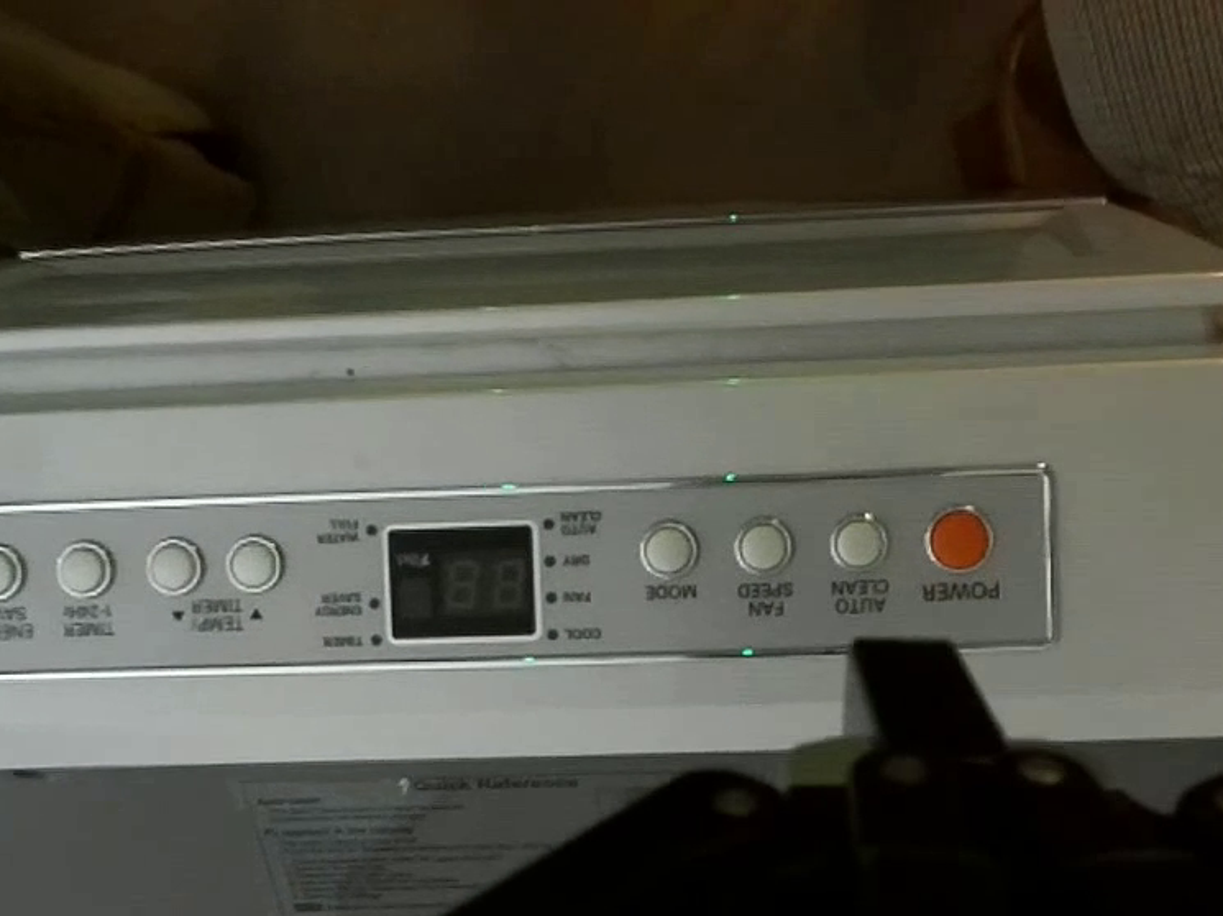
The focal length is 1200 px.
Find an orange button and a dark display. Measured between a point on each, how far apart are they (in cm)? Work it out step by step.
Orange button: pixel (957, 539), depth ≈ 32.1 cm
Dark display: pixel (462, 568), depth ≈ 32.9 cm
Difference in the image plane ≈ 13.4 cm
Depth difference = 32.9 - 32.1 = 0.8 cm
Distance = √(difference in the image plane² + depth difference²) = √(13.4² + 0.8²) = 13.4 cm
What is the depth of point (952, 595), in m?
0.32
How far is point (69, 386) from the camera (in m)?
0.35
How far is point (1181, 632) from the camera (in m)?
0.32
